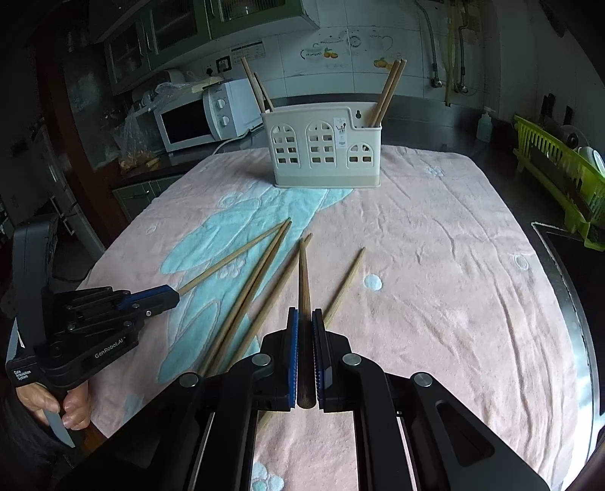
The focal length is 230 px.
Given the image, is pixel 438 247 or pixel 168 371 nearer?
pixel 168 371

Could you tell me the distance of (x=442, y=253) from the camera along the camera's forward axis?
25.3 cm

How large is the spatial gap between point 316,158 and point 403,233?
0.620 feet

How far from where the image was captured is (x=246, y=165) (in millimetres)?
537

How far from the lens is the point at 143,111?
2.737 feet

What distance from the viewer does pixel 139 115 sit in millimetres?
843

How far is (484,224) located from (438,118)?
893 mm

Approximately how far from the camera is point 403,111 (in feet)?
2.81

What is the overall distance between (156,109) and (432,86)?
1278 mm

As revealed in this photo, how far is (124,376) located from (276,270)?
0.23 meters

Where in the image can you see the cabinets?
(113, 56)

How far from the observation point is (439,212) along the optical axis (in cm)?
31.1

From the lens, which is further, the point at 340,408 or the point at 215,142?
the point at 215,142

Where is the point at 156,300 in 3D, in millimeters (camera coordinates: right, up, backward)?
(-128, -38, -175)

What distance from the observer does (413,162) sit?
452mm

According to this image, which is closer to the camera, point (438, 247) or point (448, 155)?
point (438, 247)

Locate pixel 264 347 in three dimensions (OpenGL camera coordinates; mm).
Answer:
(-15, -37, -89)

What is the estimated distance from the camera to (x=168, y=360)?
200 mm
